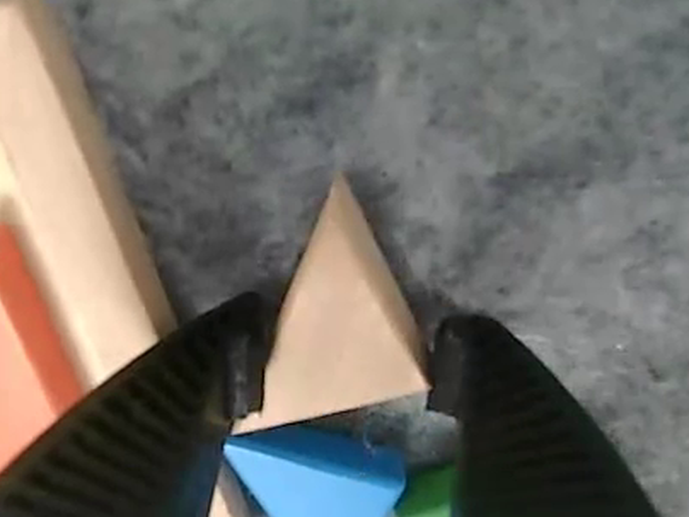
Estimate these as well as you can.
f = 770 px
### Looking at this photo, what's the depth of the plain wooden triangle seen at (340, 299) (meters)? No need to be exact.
0.12m

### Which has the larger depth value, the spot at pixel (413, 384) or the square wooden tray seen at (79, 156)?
the spot at pixel (413, 384)

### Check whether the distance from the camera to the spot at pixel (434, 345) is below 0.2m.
yes

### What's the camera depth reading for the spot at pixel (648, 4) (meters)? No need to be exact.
0.10m

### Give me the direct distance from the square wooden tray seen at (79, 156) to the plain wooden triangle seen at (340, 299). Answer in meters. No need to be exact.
0.04m

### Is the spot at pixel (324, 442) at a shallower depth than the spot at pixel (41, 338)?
no

